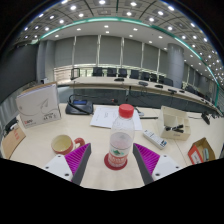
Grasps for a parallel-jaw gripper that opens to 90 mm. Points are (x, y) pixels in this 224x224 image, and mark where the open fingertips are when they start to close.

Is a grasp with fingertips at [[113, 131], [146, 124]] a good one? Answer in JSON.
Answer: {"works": false, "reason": "slips"}

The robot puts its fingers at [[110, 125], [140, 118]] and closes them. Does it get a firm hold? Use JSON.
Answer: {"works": true}

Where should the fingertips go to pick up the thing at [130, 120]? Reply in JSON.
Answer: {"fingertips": [[112, 119], [136, 123]]}

